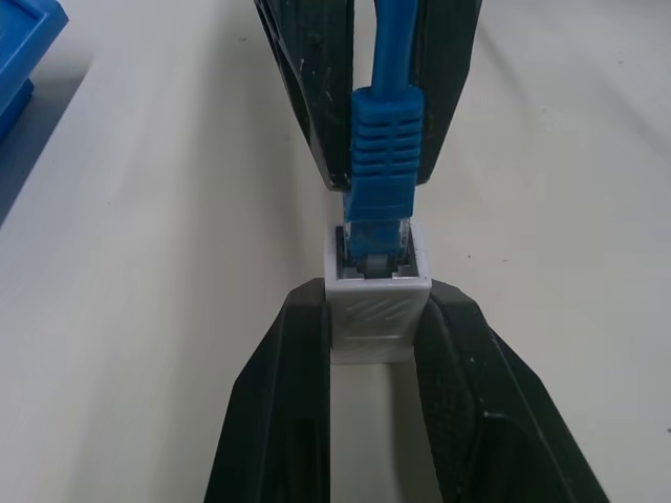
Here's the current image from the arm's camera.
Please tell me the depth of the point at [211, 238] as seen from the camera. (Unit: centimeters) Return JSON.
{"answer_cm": 12.6}

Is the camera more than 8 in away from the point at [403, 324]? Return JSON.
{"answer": false}

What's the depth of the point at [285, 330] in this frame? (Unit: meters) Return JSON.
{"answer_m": 0.073}

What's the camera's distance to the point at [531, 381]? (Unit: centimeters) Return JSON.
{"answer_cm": 6.3}

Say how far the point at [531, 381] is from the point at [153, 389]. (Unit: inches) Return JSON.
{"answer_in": 3.2}

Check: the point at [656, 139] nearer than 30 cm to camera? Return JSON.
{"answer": true}

